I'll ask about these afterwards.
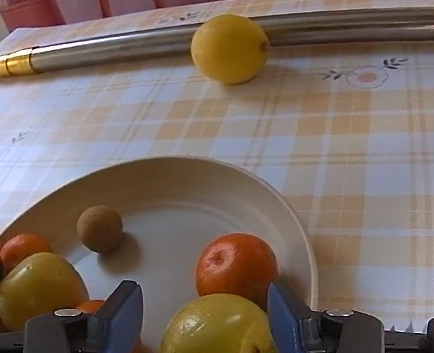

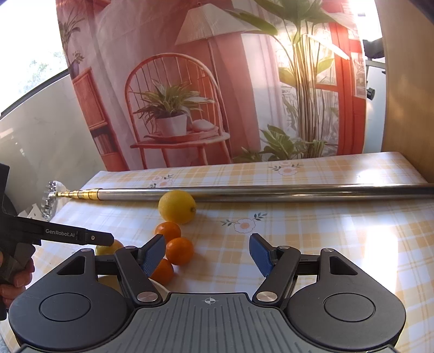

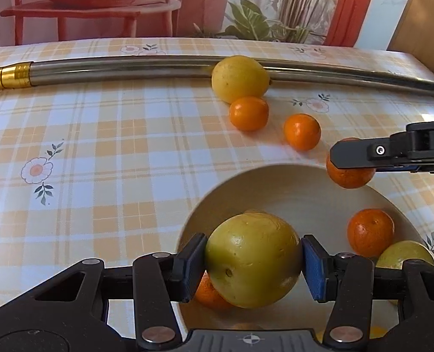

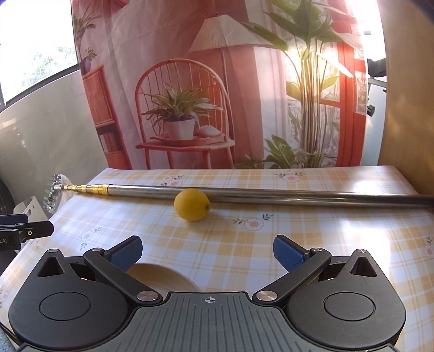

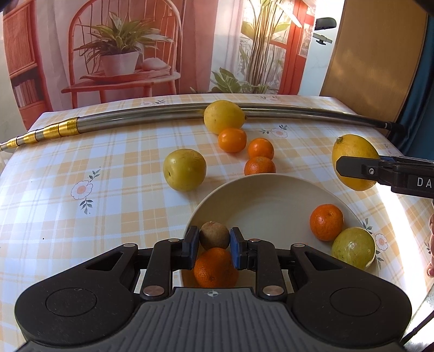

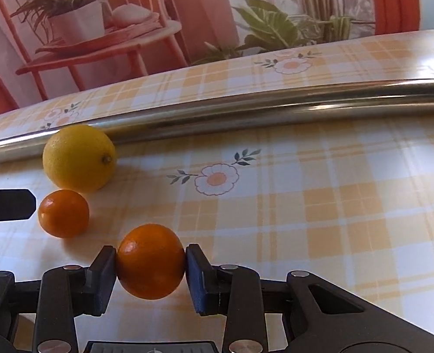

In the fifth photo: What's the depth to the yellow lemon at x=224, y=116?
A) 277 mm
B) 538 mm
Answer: A
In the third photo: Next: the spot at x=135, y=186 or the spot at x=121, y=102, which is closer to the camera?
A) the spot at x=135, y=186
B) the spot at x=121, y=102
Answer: A
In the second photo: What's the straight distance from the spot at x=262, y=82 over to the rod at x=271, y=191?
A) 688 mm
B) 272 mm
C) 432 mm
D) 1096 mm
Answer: C
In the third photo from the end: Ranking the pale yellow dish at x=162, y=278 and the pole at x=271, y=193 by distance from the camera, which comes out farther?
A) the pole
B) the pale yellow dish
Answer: A
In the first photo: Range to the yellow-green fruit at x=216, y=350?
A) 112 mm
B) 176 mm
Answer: B
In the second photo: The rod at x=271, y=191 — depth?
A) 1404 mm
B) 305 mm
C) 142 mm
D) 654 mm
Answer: B
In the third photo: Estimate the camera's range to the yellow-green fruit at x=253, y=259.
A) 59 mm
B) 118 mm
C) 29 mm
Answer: B
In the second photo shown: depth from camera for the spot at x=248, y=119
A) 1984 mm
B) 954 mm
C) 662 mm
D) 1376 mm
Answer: C
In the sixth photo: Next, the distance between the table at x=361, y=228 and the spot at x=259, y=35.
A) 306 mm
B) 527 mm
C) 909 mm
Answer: B
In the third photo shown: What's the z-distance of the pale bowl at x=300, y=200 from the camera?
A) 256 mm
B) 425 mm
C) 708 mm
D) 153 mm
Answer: A
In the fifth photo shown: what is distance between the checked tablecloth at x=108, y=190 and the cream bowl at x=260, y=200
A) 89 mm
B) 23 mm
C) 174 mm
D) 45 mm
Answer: C
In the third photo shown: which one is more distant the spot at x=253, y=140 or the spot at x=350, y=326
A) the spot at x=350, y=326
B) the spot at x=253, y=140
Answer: B
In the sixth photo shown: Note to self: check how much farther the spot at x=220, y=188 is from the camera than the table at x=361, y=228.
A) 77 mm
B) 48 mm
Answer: B
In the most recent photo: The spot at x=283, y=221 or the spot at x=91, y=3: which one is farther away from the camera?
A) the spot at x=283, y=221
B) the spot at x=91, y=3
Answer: B
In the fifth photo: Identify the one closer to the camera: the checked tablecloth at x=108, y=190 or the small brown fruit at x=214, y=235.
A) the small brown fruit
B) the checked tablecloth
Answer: A
